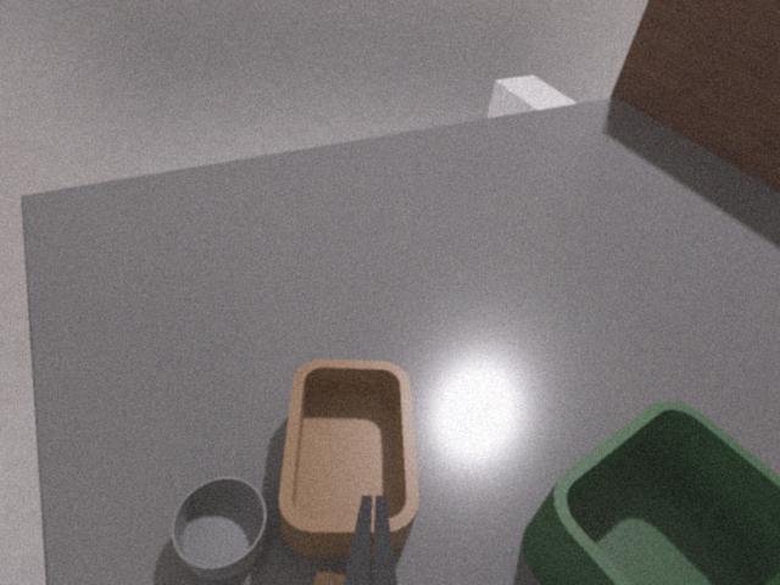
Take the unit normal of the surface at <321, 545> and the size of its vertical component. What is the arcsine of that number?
0 degrees
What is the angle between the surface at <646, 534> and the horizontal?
0 degrees
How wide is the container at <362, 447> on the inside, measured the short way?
6.8 cm
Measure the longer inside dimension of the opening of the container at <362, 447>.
10.8 cm
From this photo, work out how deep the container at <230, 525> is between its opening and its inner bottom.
2.1 cm
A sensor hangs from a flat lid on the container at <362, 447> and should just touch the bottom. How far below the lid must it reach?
3.3 cm
